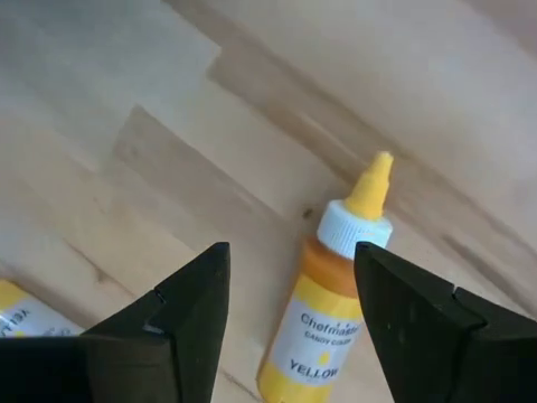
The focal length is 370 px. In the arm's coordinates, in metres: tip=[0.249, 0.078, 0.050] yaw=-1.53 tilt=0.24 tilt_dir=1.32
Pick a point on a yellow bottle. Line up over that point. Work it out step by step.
Yellow bottle: at (326, 293)
Spot straight below the gripper: (320, 202)
Gap right in the image ≈ 0.006 m
Gap up in the image ≈ -0.026 m
Image right, in the arm's axes = (cos(yaw), sin(yaw)) = (cos(-1.53), sin(-1.53)) = (0.041, -0.999)
Image up, in the arm's axes = (-sin(yaw), cos(yaw)) = (0.999, 0.041)
Move = gap right · image right + gap up · image up = 0.006 · (0.041, -0.999) + (-0.026) · (0.999, 0.041) = (-0.026, -0.007) m
New position = tip + move = (0.249, 0.078) + (-0.026, -0.007) = (0.223, 0.071) m
Distance to move = √((-0.026)² + (-0.007)²) = 0.027 m
Lined up already (within 0.02 m)? 0.027 ≥ 0.02, so no
